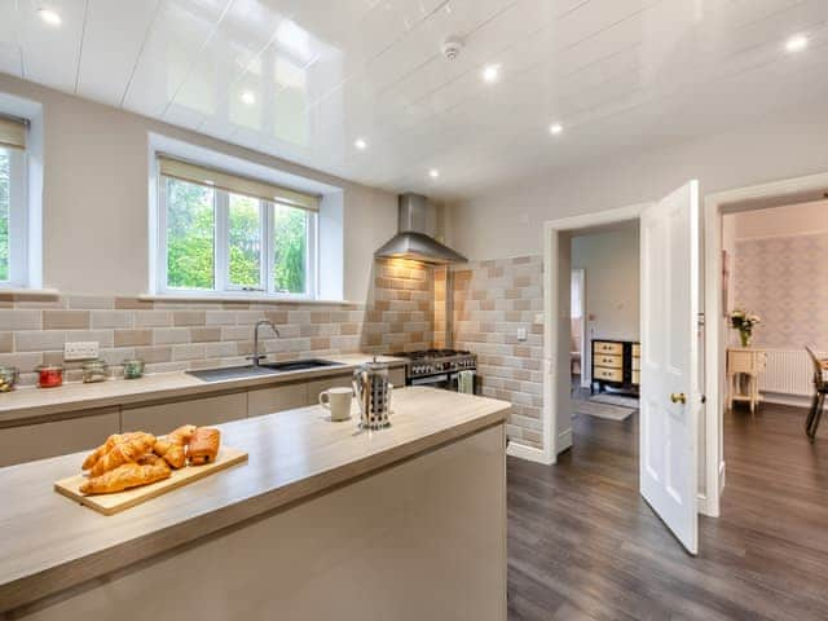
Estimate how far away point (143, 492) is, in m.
0.784
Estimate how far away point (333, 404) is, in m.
1.318
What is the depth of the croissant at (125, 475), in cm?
78.1
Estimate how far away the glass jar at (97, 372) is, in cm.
208.6
